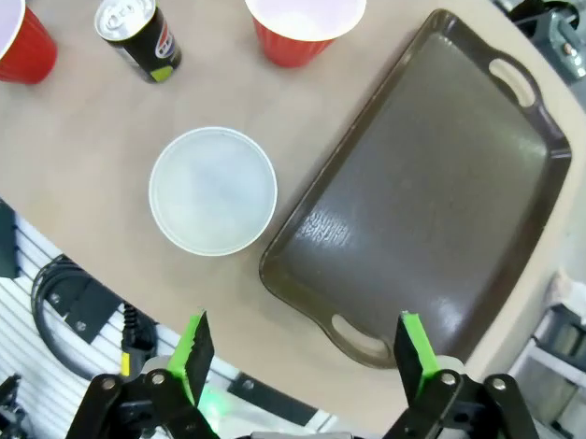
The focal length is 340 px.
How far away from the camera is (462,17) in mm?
351

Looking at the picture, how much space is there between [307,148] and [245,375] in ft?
1.184

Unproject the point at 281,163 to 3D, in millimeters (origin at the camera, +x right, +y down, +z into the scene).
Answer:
(-11, -56, 341)

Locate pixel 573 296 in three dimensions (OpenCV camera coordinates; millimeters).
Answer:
(1465, 396, 1306)

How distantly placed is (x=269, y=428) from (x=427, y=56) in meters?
0.591

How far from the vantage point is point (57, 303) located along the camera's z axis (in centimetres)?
44.3

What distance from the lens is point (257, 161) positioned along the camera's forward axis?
334 millimetres

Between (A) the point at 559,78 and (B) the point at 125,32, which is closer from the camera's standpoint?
(B) the point at 125,32

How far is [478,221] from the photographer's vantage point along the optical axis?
1.223 feet

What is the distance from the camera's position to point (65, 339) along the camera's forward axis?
0.465 metres

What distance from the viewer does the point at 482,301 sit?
381mm

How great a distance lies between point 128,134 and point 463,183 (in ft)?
1.240

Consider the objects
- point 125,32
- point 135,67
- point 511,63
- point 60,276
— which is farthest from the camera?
point 60,276

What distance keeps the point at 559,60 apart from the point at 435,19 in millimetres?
1307

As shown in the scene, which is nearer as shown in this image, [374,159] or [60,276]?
[374,159]

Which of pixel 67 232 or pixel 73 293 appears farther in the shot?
pixel 73 293

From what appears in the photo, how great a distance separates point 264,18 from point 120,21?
4.37 inches

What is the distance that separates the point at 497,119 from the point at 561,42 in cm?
131.3

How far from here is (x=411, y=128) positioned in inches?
13.87

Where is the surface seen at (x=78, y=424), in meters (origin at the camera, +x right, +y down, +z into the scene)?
(-0.058, 0.055, 0.066)

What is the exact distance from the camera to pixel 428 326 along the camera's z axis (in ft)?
1.234

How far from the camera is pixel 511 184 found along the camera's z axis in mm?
376

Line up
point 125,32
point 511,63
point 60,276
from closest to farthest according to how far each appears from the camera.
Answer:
point 125,32 → point 511,63 → point 60,276
